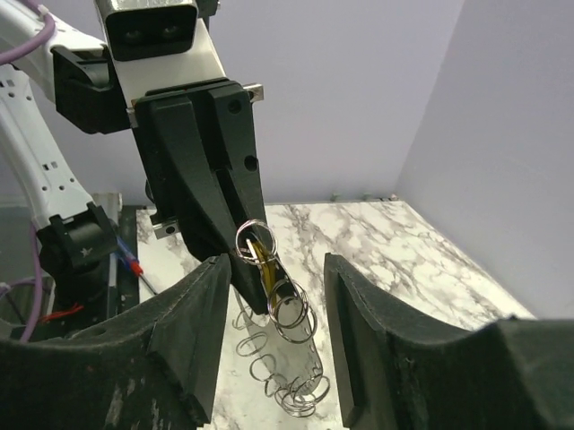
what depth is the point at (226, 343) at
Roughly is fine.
Approximately 51 centimetres.
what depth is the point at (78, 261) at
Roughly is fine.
Approximately 44 centimetres.
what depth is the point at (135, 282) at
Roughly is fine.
Approximately 58 centimetres.
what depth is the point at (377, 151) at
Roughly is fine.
Approximately 95 centimetres.
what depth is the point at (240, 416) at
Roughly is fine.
Approximately 42 centimetres.
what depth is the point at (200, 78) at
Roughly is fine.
Approximately 20 centimetres.
